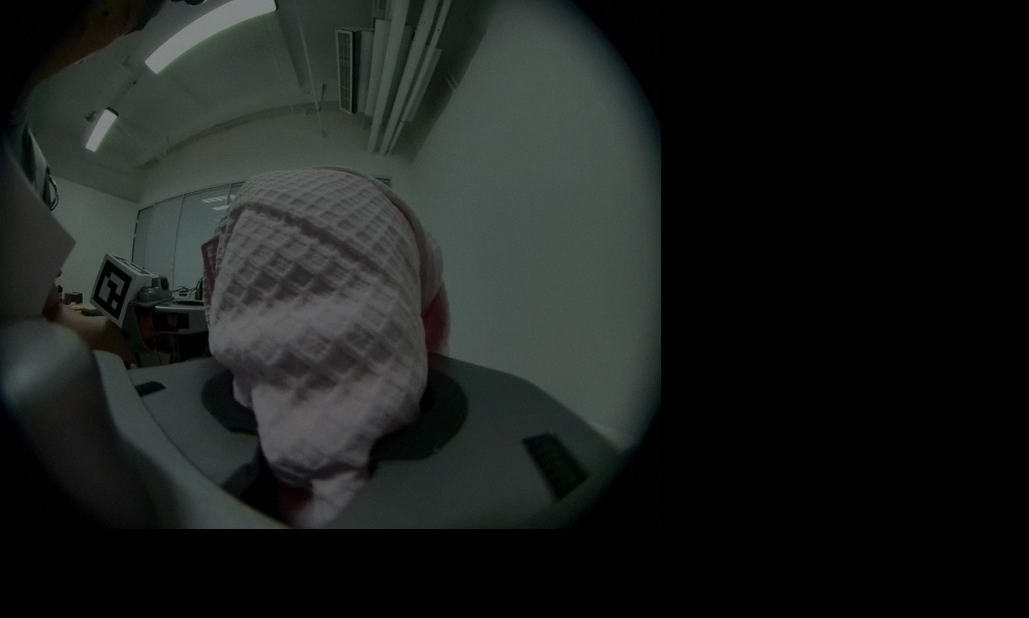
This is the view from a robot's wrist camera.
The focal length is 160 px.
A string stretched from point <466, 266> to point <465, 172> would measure 64.1 centimetres.
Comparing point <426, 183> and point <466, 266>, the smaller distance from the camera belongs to point <466, 266>.
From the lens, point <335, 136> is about 174.7 centimetres away.
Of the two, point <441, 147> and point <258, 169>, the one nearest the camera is point <441, 147>.
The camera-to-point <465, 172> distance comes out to 77.0 centimetres.
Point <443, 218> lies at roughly 108.4 centimetres from the camera.
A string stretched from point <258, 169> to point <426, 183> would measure 206.4 centimetres.
